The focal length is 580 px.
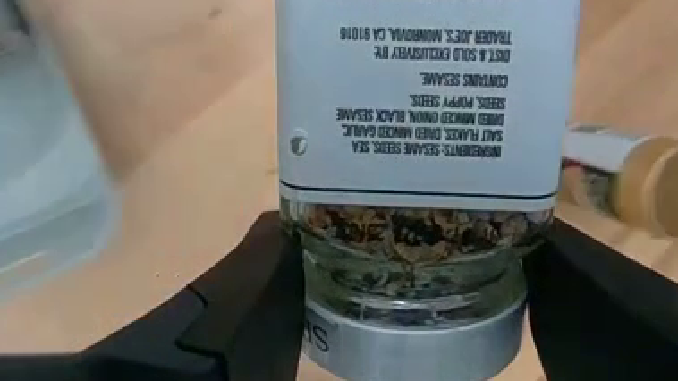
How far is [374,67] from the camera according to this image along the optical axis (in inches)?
3.23

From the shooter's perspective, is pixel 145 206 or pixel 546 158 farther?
pixel 145 206

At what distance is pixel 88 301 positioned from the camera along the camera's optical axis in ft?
1.146

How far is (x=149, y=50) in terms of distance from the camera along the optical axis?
32.7 centimetres

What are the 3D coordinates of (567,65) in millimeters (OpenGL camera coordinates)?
(32, 18, -80)

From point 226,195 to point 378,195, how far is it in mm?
281

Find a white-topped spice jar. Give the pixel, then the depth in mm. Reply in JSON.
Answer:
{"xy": [417, 88], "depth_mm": 82}

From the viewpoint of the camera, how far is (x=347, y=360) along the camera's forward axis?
96 millimetres

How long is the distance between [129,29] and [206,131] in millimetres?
71

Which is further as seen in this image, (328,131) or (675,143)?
(675,143)

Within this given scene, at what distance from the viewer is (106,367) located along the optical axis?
0.042 meters

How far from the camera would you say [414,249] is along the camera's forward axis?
0.296 ft

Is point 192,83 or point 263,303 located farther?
point 192,83

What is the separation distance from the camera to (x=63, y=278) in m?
0.342

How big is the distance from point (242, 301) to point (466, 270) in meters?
0.036

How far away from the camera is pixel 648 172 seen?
322mm

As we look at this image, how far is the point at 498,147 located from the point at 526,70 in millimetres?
12

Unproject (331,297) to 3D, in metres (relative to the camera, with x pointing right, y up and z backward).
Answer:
(-0.001, -0.017, -0.095)
